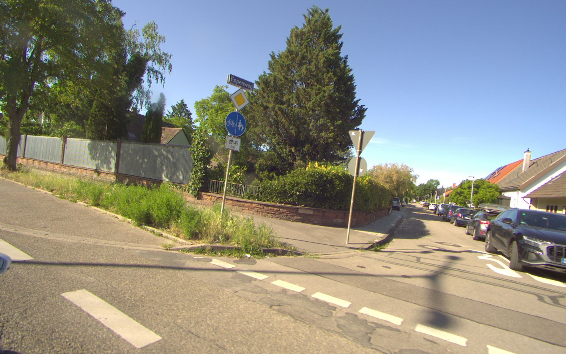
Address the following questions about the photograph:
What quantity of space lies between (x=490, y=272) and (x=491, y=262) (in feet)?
6.15

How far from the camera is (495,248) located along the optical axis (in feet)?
33.6

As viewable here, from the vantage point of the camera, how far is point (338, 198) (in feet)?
36.4

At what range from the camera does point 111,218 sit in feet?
24.2

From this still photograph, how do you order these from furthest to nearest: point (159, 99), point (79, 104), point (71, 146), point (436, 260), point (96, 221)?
point (79, 104), point (71, 146), point (159, 99), point (436, 260), point (96, 221)

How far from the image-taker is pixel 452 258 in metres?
8.71

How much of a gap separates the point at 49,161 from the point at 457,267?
2331 centimetres

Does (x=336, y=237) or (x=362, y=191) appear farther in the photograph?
(x=362, y=191)

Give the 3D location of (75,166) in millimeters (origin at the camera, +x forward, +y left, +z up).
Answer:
(17236, 12403, 1048)

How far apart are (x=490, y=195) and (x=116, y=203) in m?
42.2

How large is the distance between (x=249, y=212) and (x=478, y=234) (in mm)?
11129

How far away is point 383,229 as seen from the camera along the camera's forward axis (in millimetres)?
13156

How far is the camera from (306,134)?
82.6 feet

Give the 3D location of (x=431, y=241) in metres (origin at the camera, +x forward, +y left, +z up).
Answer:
(12.26, -6.20, -2.28)

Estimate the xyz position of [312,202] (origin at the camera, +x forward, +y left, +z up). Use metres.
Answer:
(10.70, -1.05, -0.63)

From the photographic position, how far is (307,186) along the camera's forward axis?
1059 cm

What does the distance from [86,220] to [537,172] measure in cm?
4177

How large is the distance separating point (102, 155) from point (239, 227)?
12838mm

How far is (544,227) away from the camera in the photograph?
9.13m

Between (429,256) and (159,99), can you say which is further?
(159,99)

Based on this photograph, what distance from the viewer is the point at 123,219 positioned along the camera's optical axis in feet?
23.8

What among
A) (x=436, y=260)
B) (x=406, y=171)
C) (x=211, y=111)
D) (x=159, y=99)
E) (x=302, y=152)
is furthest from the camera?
(x=406, y=171)
